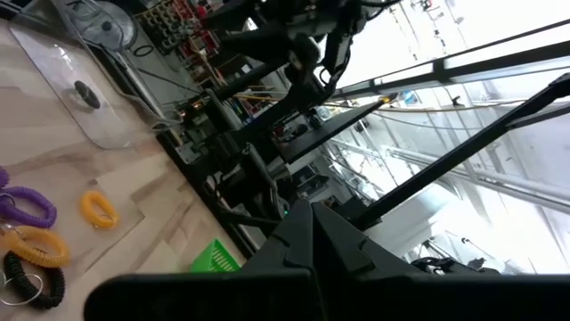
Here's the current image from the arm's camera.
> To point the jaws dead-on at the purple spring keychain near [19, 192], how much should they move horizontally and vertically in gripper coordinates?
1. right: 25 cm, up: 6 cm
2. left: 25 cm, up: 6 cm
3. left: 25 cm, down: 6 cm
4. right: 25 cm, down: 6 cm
3
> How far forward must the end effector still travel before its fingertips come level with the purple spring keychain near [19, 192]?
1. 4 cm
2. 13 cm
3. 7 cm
2
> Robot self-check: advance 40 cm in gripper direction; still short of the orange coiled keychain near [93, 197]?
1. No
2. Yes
1
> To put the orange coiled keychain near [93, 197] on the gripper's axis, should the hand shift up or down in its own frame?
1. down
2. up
1
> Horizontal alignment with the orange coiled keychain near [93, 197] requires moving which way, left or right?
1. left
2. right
1
